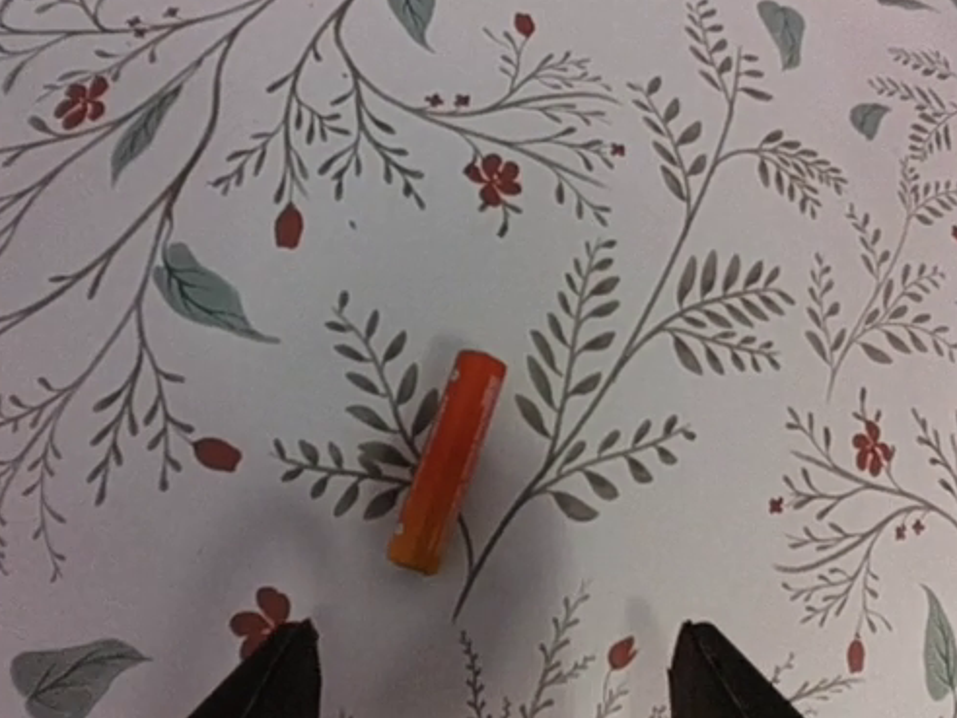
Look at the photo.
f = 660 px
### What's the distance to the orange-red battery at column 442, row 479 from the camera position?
It's about 11.8cm away.

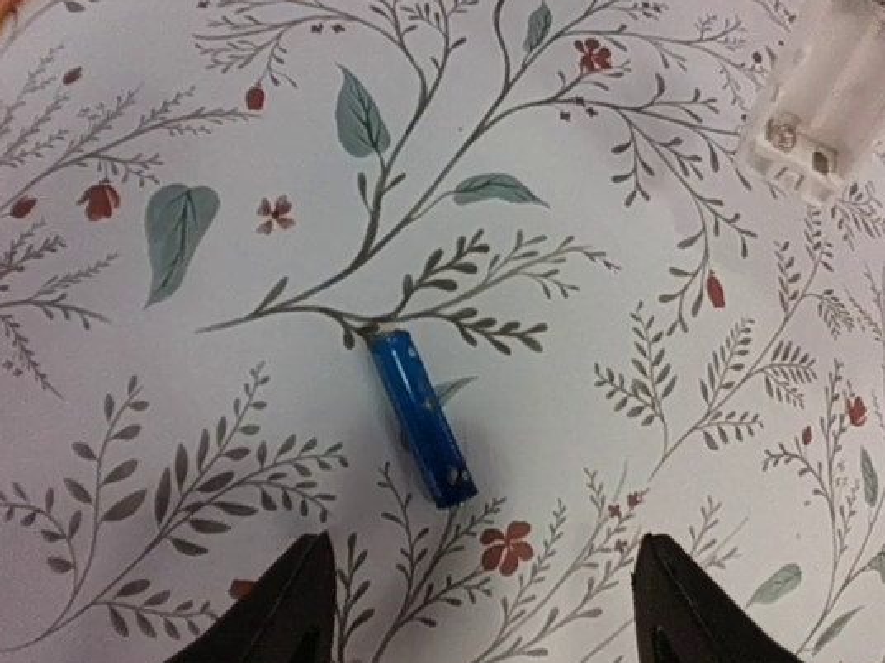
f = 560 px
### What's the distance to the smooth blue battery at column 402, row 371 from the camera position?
It's about 12.7cm away.

